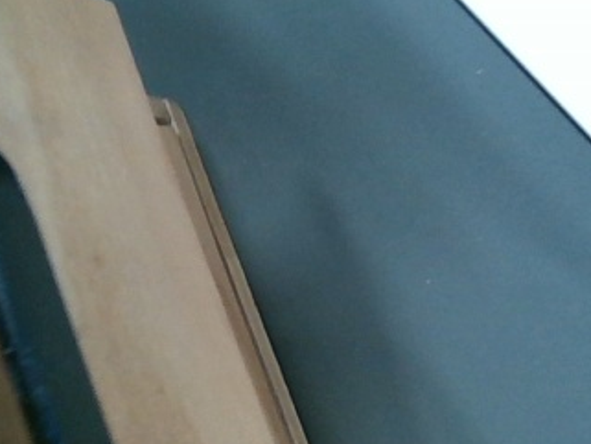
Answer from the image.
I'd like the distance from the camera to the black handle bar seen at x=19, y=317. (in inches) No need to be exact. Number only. 5
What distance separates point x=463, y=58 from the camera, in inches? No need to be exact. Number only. 14
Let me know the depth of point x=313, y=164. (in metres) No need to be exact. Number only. 0.41
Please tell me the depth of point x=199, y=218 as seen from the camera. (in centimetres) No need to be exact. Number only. 42
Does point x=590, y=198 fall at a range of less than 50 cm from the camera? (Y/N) Y
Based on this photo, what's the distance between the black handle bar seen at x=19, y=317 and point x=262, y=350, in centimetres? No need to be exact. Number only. 32
